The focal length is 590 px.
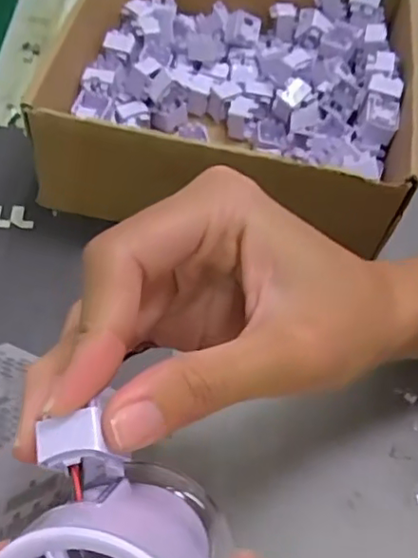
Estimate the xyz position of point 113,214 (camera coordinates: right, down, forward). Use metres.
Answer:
(-0.057, -0.036, 0.354)

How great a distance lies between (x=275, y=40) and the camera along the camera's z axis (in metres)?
0.45

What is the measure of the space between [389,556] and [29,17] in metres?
0.47

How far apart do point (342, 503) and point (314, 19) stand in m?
0.32

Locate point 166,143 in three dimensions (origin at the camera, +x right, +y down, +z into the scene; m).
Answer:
(-0.022, -0.065, 0.307)

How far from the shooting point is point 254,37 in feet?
1.48

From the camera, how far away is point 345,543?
26.0cm

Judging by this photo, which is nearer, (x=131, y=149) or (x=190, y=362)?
(x=190, y=362)

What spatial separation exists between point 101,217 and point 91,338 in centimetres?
21.8

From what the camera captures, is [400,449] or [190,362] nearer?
[190,362]

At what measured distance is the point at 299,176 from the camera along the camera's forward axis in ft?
1.01

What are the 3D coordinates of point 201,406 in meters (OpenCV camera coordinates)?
(-0.002, 0.035, 0.159)

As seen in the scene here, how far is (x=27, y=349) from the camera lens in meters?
0.30

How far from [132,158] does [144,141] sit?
0.042 feet

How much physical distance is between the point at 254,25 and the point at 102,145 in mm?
193

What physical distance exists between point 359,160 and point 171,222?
0.20 m

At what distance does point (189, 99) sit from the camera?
0.42 meters

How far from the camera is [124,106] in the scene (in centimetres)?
40.0

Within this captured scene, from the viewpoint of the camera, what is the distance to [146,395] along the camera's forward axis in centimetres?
15.4

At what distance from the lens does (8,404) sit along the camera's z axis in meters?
0.28
